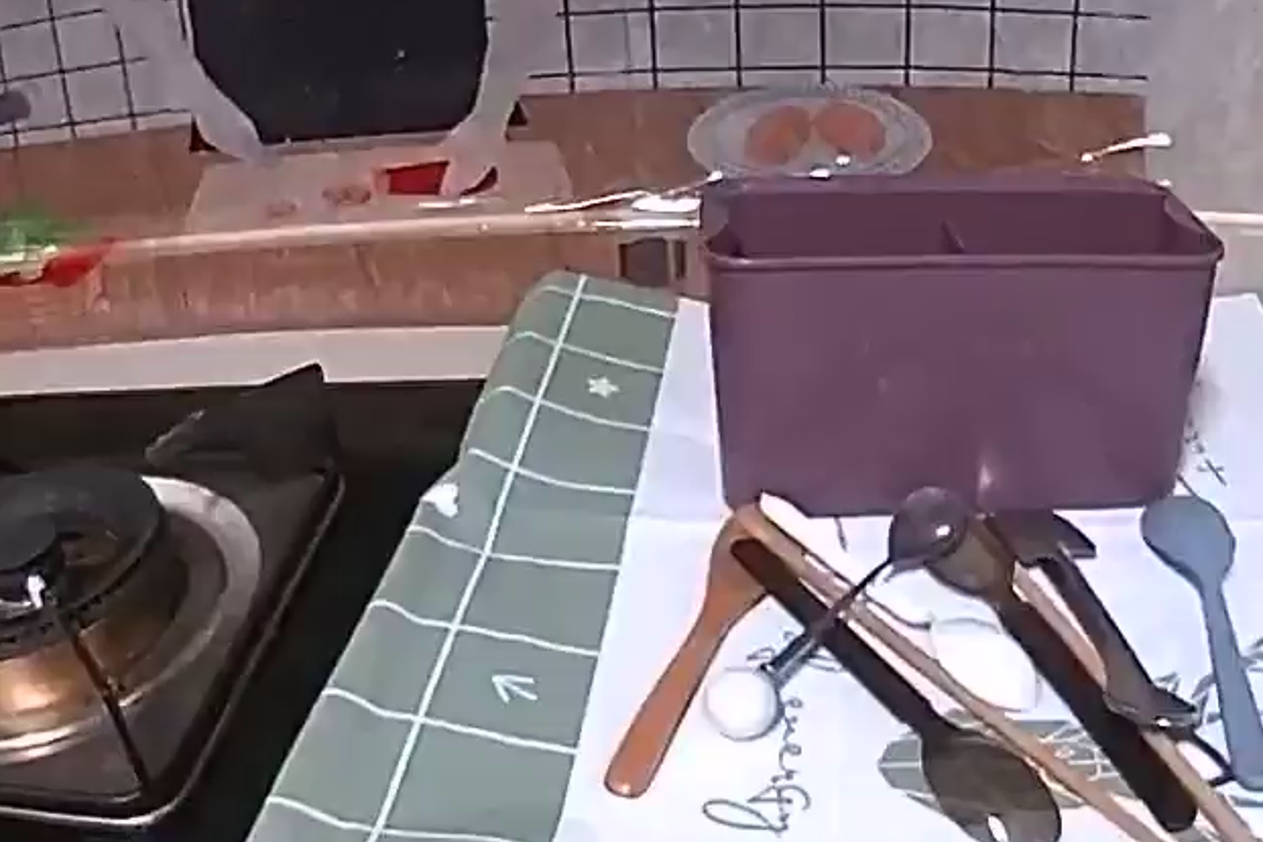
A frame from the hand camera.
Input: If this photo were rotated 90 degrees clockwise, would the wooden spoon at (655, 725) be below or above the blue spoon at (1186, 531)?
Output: above
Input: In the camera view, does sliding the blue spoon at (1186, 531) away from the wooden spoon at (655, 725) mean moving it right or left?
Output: right
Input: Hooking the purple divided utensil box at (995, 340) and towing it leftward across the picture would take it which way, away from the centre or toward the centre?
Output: toward the centre
